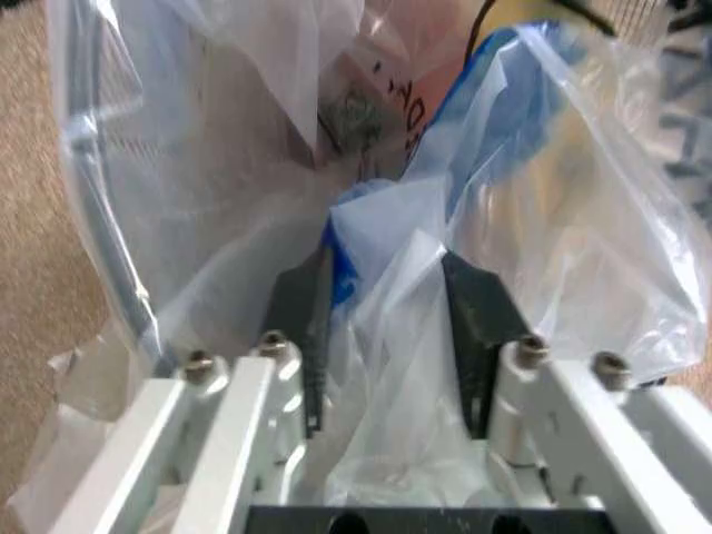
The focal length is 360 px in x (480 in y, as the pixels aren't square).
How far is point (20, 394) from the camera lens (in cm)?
33.7

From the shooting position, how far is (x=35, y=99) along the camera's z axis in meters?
0.362

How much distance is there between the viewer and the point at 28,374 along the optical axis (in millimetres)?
340

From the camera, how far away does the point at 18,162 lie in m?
0.354

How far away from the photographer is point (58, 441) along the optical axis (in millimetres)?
338

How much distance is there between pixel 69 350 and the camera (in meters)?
0.349

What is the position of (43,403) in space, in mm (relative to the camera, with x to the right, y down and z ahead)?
(-292, 94, 341)

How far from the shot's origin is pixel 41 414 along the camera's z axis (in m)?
0.339

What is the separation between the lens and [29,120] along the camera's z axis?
359mm

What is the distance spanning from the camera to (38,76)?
0.364 meters
